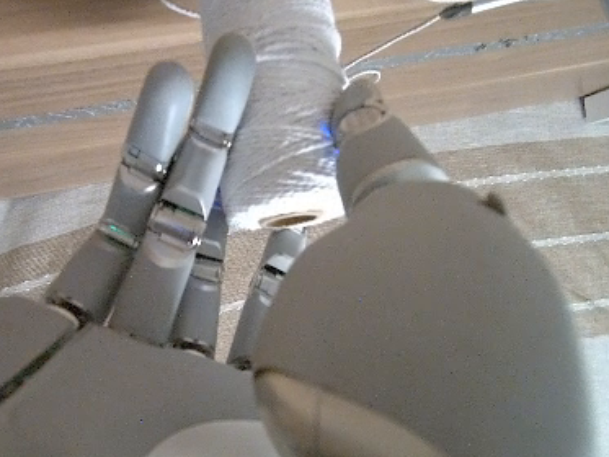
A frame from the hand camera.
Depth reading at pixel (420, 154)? 92mm
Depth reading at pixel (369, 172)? 92mm
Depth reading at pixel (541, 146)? 736mm
